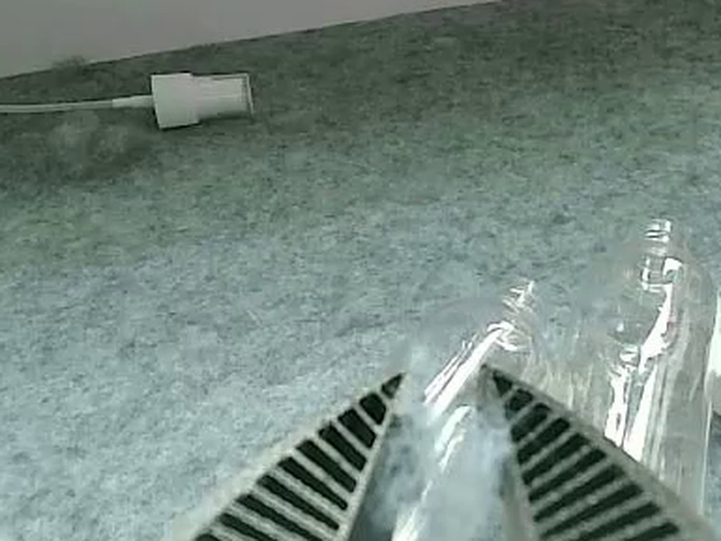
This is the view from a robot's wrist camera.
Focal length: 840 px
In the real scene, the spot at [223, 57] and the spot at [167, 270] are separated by 15.9 cm, point to point.
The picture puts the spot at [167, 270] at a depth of 30.4 cm.
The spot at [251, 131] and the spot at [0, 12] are 13.8 cm apart.
